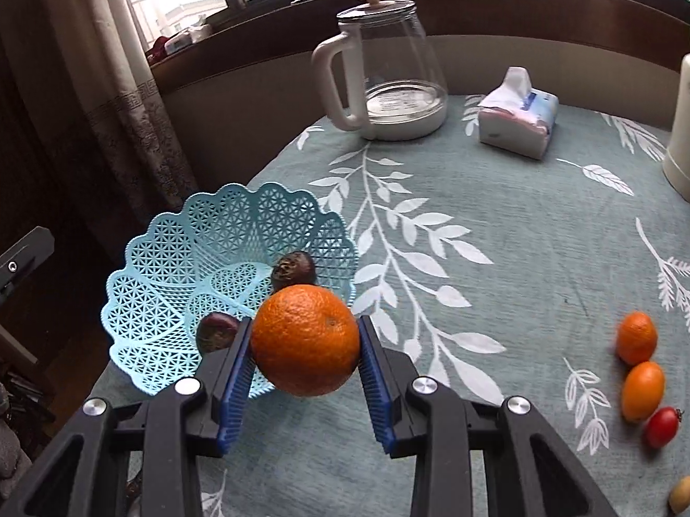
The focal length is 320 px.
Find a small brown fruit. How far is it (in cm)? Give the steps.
Position in the image: (296, 267)
Edge pixels: (271, 274), (314, 265)
Size in the image = √((314 − 271)² + (274 − 265)²) = 44 px
Real size ≈ 3.6 cm
Depth = focal length × real size ÷ size in the image = 320 × 3.6 ÷ 44 = 26.2 cm
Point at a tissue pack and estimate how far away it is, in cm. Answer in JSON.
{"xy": [516, 116], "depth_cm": 29.9}
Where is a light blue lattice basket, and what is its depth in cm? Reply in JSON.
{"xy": [200, 260], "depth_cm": 31.0}
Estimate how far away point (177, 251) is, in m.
0.302
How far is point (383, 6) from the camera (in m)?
0.317
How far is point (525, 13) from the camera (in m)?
0.347
